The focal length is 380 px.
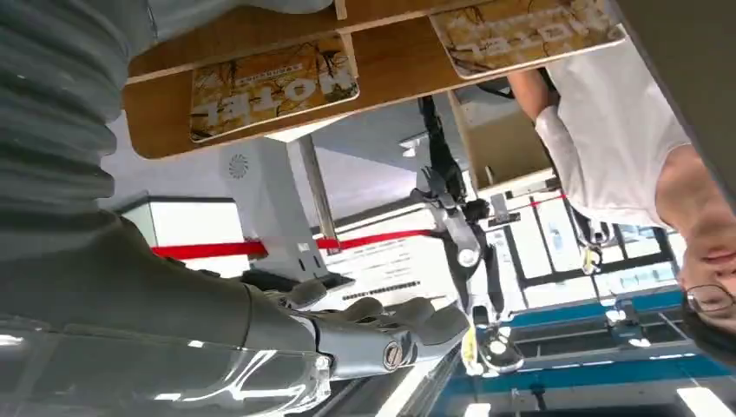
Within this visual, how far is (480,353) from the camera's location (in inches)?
75.51

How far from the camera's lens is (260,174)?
4.449 feet

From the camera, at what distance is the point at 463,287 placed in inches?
69.88

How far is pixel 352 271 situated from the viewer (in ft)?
28.812

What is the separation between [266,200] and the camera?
1.349 meters

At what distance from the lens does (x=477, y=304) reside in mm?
1733
